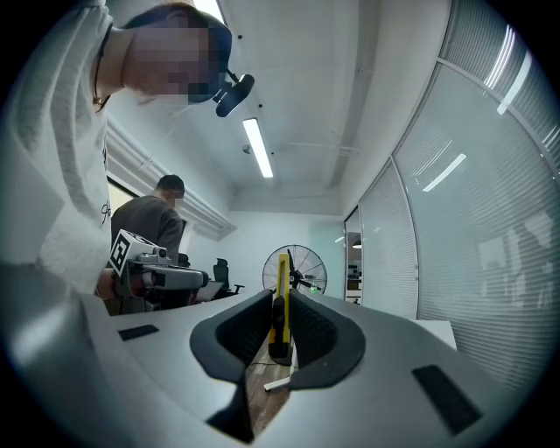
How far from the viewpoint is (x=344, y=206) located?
3.077 m

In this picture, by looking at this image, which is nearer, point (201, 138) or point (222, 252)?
point (201, 138)

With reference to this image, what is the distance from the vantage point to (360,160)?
82.55 inches

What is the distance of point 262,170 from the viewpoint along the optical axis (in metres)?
2.422

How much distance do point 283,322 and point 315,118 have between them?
9.038 feet

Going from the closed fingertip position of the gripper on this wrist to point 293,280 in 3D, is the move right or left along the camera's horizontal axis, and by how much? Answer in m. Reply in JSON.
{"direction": "right", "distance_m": 0.155}

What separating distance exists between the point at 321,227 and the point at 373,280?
1776 millimetres

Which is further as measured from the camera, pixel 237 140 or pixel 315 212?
pixel 315 212

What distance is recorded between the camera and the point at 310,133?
7.336ft

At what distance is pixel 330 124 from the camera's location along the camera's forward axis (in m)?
1.998

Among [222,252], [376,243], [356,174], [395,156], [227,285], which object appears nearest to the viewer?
[395,156]

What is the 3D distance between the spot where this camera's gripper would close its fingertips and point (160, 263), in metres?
0.244

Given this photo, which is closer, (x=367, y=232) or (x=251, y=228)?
(x=367, y=232)

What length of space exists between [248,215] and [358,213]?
2734 mm

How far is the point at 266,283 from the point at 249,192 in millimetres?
2958

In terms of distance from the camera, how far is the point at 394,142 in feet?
3.525

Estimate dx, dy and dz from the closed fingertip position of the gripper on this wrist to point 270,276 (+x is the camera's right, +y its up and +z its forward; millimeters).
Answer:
(-122, -601, 1474)

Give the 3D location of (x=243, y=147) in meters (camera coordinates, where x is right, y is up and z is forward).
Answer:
(-0.648, 1.336, 2.053)

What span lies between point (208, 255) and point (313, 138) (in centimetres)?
356.8

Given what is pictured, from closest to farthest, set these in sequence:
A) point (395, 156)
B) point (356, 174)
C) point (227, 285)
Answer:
point (395, 156) < point (356, 174) < point (227, 285)

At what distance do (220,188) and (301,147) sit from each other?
2.285 m

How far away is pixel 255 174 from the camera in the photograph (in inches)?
134.31

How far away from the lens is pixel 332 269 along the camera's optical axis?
109.02 inches

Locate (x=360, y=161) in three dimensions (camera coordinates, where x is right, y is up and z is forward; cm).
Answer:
(145.6, 116.7, 209.4)

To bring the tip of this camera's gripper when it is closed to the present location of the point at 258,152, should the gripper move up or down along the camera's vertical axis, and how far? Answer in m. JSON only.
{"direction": "up", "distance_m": 1.256}

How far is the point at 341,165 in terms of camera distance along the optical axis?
9.690 feet

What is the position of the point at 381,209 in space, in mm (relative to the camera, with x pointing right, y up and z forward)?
(1323, 199, 1504)
